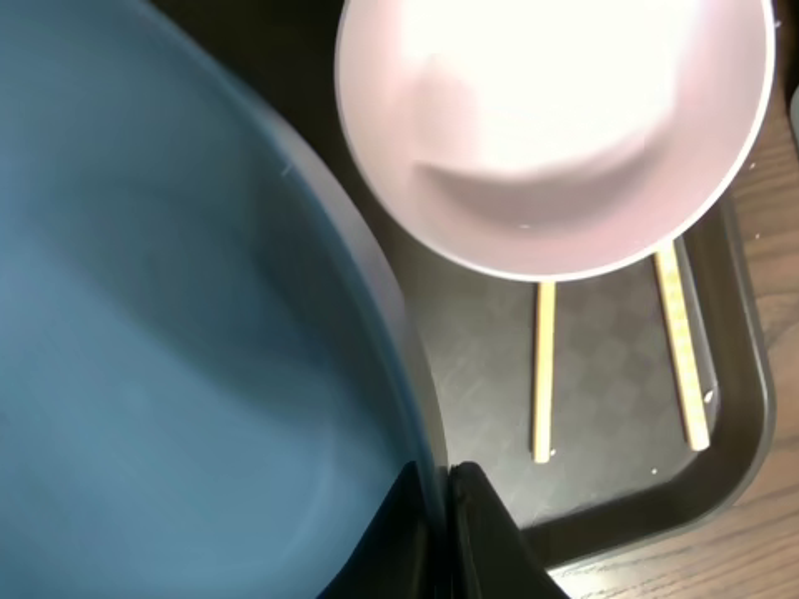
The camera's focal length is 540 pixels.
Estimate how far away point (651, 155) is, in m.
0.179
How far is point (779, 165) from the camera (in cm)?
21.0
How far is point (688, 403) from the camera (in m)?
0.215
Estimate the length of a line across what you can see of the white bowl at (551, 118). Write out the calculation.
Actual span: about 11.1 cm
Edge pixels: (348, 140), (753, 140)
Apparent span = 753 - 348 = 405 px
